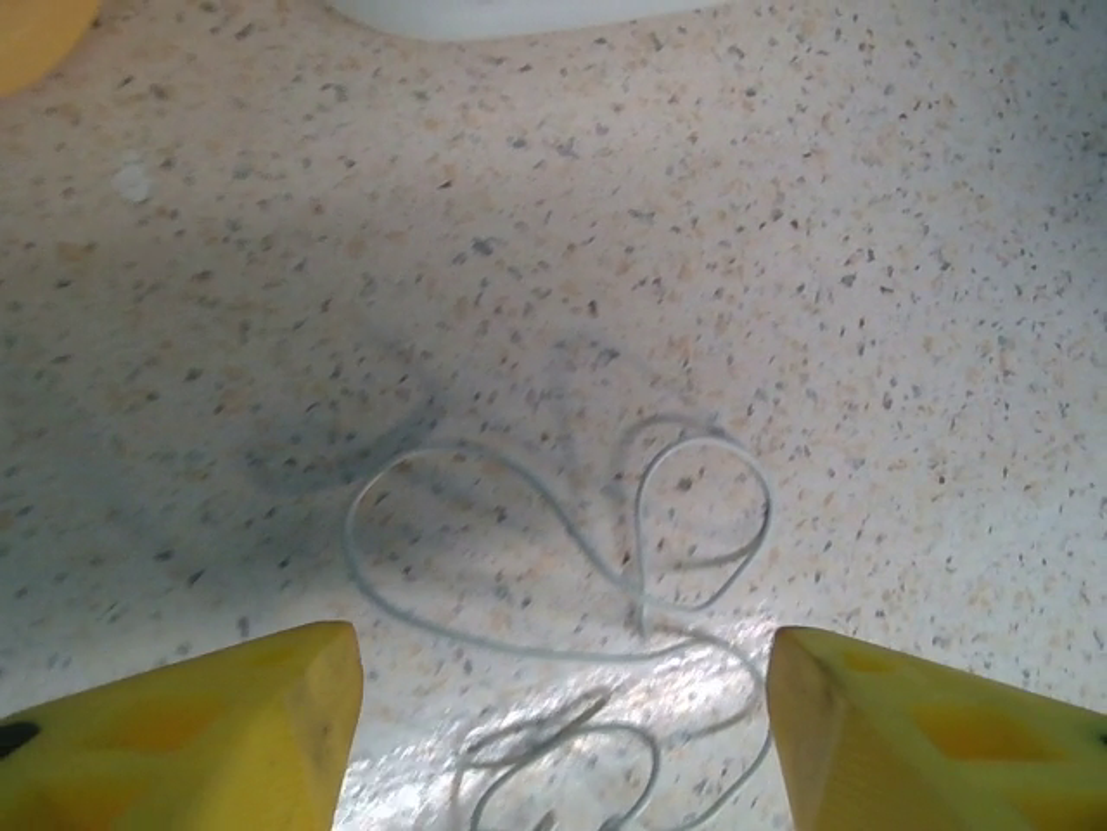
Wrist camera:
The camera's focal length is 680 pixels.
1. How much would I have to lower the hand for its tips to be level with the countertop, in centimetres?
6.2 cm
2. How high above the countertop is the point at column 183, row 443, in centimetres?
0.0 cm
